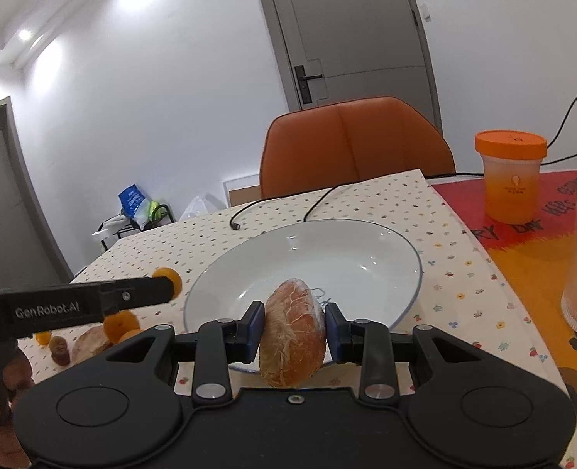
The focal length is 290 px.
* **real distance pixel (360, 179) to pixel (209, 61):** 1403 millimeters
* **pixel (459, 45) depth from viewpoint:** 925 millimeters
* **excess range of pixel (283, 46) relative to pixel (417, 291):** 1233 millimeters
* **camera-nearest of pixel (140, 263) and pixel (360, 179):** pixel (140, 263)
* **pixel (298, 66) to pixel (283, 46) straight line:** 154 millimeters
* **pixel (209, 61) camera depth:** 1509 millimeters
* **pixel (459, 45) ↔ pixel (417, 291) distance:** 1355 millimeters
